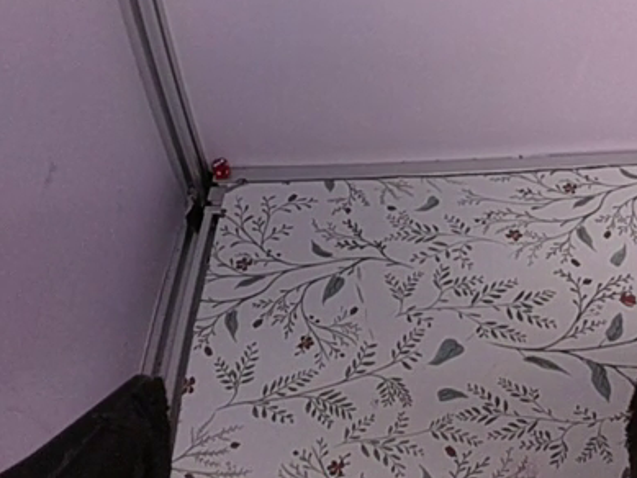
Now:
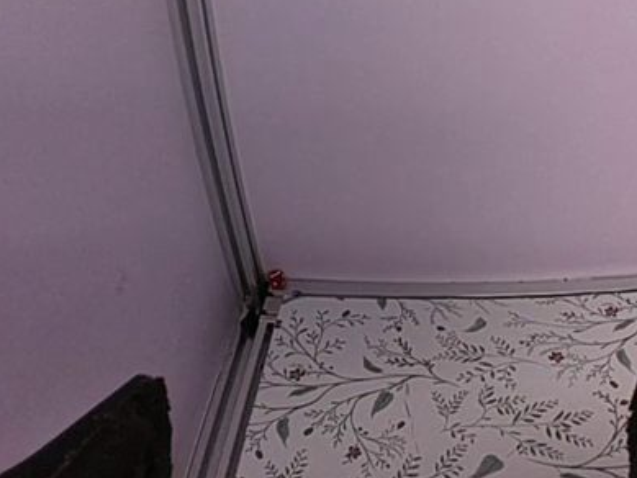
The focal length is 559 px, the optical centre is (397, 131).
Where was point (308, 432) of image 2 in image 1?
[258, 324]
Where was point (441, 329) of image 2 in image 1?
[392, 209]
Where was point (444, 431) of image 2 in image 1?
[399, 315]
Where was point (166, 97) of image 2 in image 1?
out of view
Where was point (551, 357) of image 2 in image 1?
[508, 235]
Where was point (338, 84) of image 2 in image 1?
out of view
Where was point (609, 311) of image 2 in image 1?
[568, 188]
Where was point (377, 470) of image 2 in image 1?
[331, 360]
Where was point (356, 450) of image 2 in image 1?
[308, 340]
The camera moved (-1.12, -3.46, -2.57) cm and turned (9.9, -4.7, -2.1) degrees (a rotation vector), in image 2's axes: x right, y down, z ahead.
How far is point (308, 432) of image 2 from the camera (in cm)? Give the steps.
Same point in image 1: (258, 324)
Lens distortion: too large to triangulate
Depth by eye ~ 45.3 cm
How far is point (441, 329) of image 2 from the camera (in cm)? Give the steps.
Same point in image 1: (392, 209)
Lens distortion: too large to triangulate
Depth by eye ~ 55.8 cm
